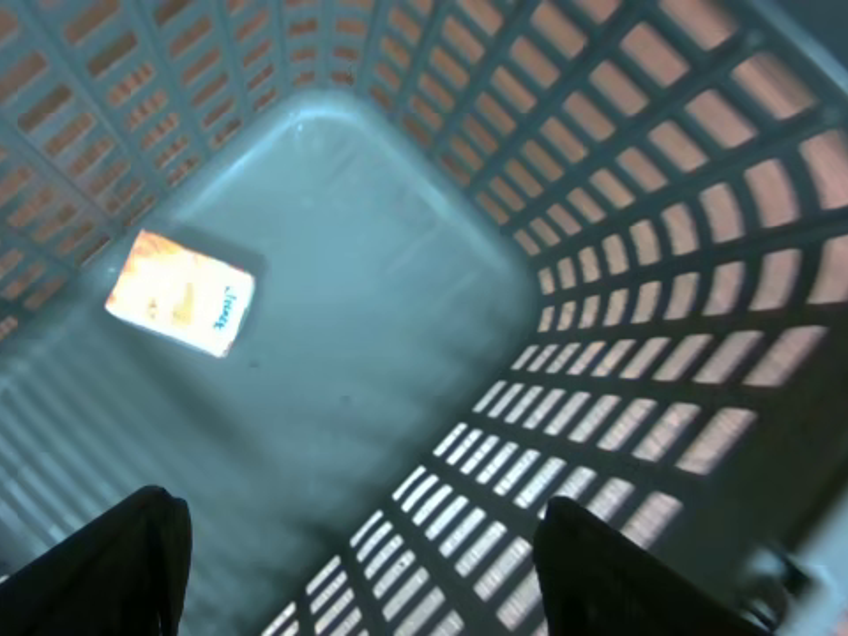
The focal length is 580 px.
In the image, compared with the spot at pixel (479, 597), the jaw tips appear higher.
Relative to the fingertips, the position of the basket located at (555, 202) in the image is higher.
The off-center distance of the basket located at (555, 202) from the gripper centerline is 11.0 cm to the right.
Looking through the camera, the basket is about 32.0 cm away.
